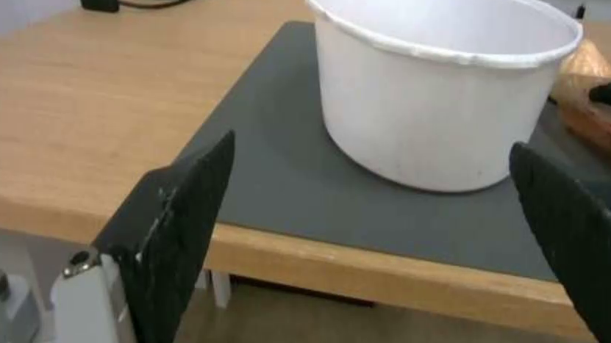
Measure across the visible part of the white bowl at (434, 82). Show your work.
Real size ≈ 17.3 cm
Edge pixels: (318, 61), (544, 102)
Size in the image = √((544 − 318)² + (102 − 61)²) = 230 px
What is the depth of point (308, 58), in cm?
46.6
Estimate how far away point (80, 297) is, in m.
0.068
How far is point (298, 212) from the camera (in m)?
0.256
